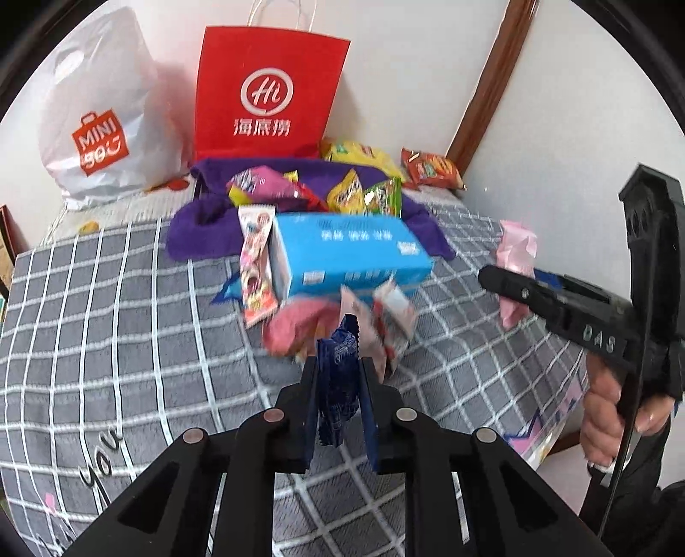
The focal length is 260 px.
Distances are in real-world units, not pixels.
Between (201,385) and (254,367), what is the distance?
1.85 inches

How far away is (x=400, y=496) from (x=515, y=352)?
0.778ft

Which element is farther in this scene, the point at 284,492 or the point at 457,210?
the point at 457,210

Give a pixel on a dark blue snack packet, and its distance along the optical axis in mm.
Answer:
(338, 385), 111 mm

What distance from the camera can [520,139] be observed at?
0.47 meters

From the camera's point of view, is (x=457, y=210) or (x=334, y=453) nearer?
(x=334, y=453)

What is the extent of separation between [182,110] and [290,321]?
435 millimetres

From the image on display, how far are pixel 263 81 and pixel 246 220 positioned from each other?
260 millimetres

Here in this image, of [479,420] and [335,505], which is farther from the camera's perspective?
[479,420]

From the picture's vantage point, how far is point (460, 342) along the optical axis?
0.879 ft

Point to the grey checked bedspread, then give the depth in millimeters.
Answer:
[128,321], 188 millimeters

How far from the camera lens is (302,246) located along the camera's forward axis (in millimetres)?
227

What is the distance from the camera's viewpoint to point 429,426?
67mm

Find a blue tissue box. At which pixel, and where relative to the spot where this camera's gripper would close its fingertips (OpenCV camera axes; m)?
(346, 253), offset (0.009, -0.075, 0.105)

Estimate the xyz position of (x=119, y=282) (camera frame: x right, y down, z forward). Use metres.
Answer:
(-0.231, -0.016, 0.208)

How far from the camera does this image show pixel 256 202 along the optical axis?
29.3 cm

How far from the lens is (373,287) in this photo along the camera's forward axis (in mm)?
258

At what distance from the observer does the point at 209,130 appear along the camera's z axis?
1.061 feet

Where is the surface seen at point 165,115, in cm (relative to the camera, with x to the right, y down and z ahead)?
(-26.4, -28.0, 26.4)

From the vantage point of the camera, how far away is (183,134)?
0.33 metres
